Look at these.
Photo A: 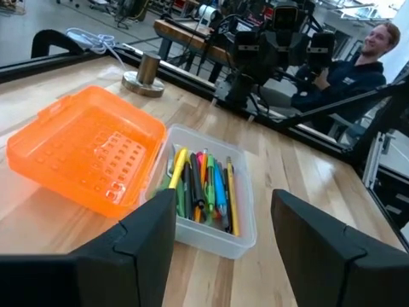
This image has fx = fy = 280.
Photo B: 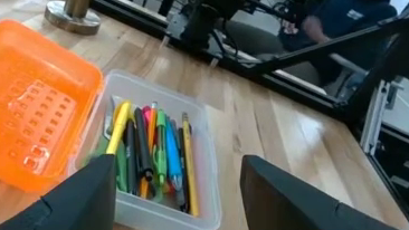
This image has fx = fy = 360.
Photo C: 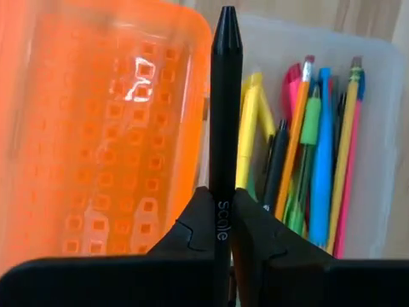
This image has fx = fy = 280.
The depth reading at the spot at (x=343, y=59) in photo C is 9.0 inches.
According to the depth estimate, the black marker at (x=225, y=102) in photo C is 3.4 inches from the camera.
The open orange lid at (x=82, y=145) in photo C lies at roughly 7.9 inches from the camera.
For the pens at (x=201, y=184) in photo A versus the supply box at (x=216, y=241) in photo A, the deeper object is the pens.
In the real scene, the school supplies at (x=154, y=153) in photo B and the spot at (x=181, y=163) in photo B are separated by 1.2 inches, point to point.
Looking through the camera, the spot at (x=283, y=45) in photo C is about 8.9 inches away.
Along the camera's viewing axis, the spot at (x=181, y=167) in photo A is 15.1 inches out.
